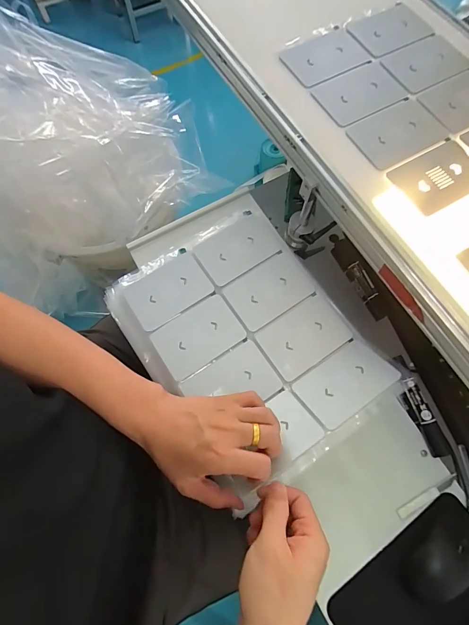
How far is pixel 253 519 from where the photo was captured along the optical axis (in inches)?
13.73

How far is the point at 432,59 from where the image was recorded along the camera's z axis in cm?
48.0

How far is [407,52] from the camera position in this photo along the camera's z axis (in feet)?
1.599

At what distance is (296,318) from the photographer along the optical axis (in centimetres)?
46.8

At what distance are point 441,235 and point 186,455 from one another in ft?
1.234

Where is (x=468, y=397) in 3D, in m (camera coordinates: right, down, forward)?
(0.321, 0.117, 0.454)

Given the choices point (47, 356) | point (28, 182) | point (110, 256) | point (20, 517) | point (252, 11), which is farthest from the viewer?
point (252, 11)

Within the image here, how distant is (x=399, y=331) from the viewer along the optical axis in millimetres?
510

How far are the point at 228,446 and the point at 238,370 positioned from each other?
0.415 feet

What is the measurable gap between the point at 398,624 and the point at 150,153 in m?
0.908

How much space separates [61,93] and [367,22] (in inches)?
20.22

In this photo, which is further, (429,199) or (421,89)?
(421,89)

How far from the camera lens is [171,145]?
824 millimetres

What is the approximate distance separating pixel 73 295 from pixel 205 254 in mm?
741

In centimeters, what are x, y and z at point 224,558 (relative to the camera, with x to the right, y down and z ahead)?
(-1.4, 34.9, 46.9)

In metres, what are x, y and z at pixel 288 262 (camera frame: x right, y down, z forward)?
(0.081, -0.075, 0.498)

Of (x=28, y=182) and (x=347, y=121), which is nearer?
(x=347, y=121)

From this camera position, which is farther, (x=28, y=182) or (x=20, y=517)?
(x=28, y=182)

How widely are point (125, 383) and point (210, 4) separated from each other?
42.51 inches

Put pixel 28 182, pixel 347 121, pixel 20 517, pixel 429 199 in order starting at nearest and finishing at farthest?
pixel 20 517
pixel 429 199
pixel 347 121
pixel 28 182

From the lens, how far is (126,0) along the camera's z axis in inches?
64.65

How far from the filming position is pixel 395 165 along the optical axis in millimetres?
419

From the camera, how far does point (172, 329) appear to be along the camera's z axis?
18.28 inches
